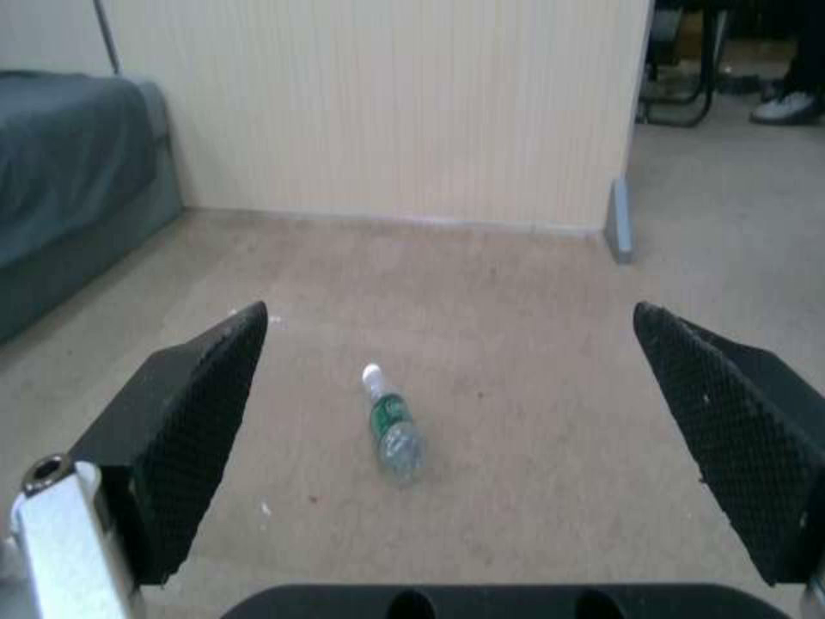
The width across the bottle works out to 5.2 centimetres.
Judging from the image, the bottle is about 17.0 centimetres long.
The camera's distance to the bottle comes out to 51.8 centimetres.
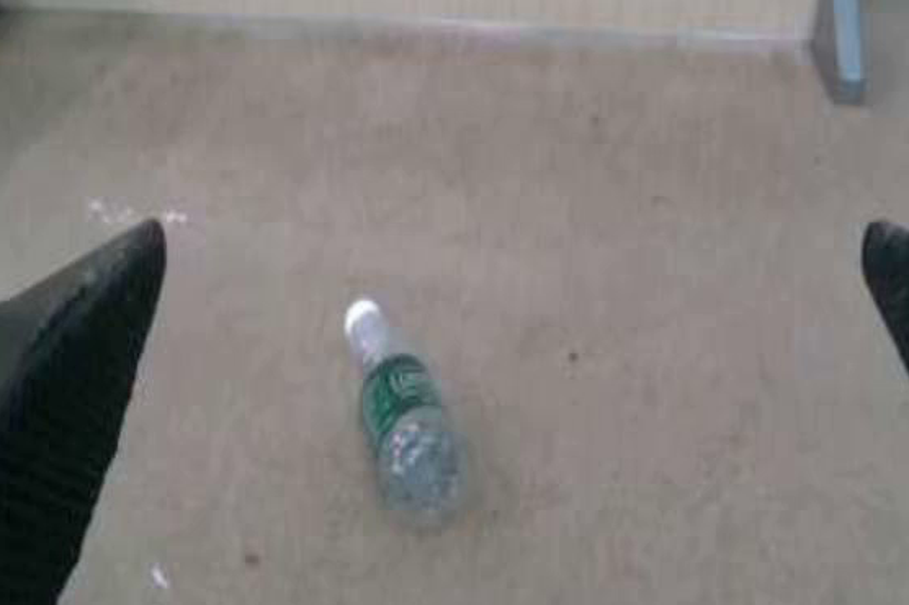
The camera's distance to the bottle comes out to 51.1 centimetres.
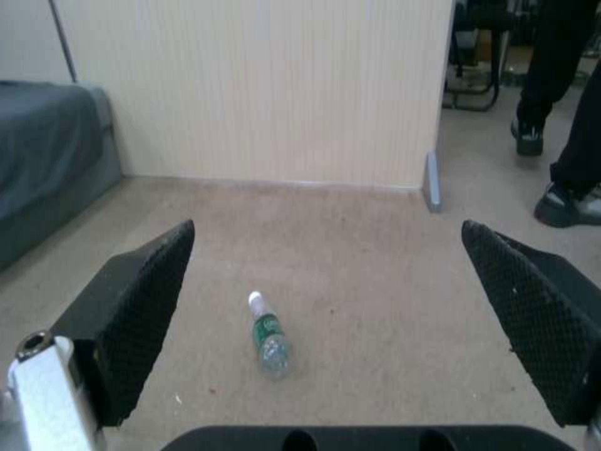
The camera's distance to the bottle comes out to 54.5 centimetres.
